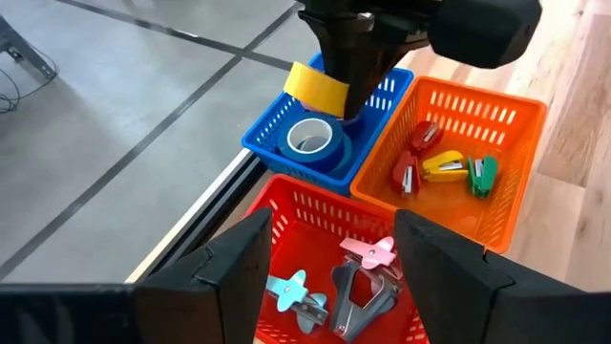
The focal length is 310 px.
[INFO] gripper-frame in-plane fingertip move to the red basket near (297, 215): left by 2.0 cm and down by 7.8 cm
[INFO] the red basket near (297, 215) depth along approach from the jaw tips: 16.0 cm
